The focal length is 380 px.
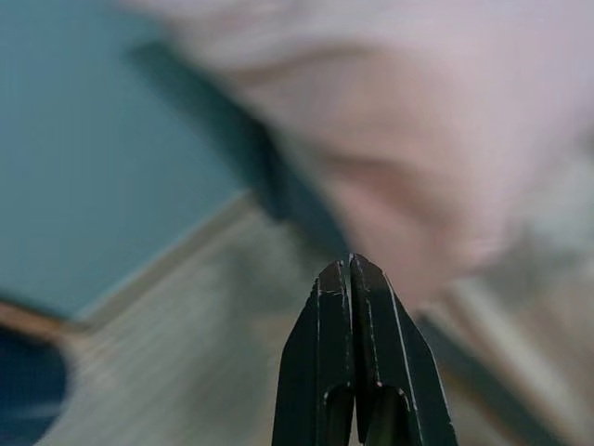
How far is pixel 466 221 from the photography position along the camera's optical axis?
0.22m

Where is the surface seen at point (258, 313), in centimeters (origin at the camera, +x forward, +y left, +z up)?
(80.7, 9.2, -18.7)

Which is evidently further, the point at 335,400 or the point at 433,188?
the point at 433,188

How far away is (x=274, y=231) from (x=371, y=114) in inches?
25.62

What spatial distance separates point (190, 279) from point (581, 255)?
0.73m

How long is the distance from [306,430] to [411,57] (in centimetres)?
18.2

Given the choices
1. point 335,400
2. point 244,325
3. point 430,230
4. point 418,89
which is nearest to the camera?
point 335,400

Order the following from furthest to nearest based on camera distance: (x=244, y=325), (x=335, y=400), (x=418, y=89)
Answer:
(x=244, y=325), (x=418, y=89), (x=335, y=400)

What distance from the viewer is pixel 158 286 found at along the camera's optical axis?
829mm

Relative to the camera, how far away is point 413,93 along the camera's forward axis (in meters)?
0.20

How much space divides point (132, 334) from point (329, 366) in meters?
0.84

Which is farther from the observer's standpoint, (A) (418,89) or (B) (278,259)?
(B) (278,259)

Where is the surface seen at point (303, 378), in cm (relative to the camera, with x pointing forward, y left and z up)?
(7.0, 0.0, -2.8)

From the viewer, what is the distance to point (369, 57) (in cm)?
19.7

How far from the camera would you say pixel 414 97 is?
0.20m

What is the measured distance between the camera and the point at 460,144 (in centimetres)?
20.0

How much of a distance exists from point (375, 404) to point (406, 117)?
17.1 cm

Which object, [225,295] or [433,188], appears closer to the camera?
[433,188]

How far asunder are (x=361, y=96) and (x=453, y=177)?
0.226 feet

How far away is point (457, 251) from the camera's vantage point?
9.17 inches

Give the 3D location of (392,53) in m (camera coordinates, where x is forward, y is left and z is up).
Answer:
(0.190, -0.046, 0.089)

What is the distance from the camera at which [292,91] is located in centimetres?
25.1

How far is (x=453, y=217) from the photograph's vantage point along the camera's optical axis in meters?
0.22
